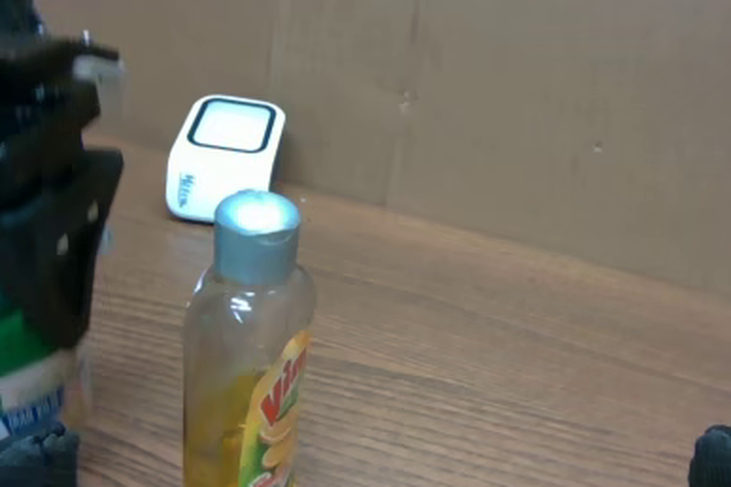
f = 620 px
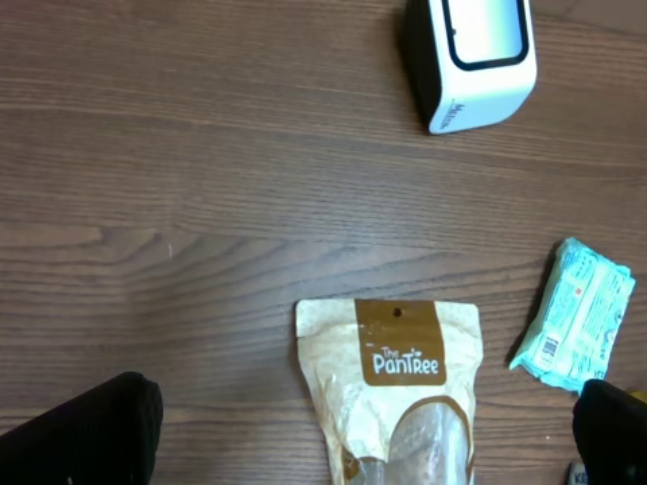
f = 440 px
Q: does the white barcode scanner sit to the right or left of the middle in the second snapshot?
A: Right.
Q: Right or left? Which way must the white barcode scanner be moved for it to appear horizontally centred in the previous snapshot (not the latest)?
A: Right.
